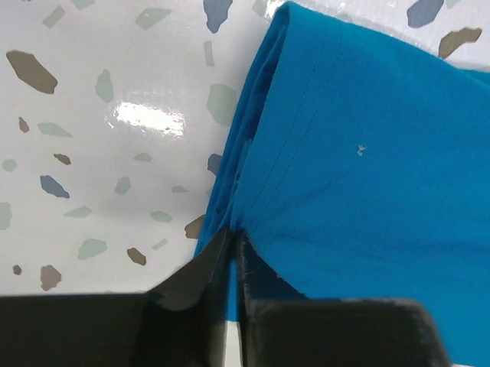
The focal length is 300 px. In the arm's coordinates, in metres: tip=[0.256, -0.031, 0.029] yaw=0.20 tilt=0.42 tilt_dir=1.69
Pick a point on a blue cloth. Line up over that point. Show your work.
Blue cloth: pixel (359, 154)
Going straight down, the gripper lands at: (233, 217)
Gap right in the image: about 0.063 m
Gap up in the image: about 0.037 m
Image right, in the arm's axes = (cos(yaw), sin(yaw)) = (cos(0.20), sin(0.20)) = (0.980, 0.199)
Image up, in the arm's axes = (-sin(yaw), cos(yaw)) = (-0.199, 0.980)
Move = gap right * image right + gap up * image up = 0.063 * (0.980, 0.199) + 0.037 * (-0.199, 0.980) = (0.054, 0.049) m
Target = tip + move = (0.256, -0.031) + (0.054, 0.049) = (0.310, 0.018) m
Length of the move = sqrt(0.054^2 + 0.049^2) = 0.073 m
Lined up before the move (within 0.02 m)? 0.073 >= 0.02, so no
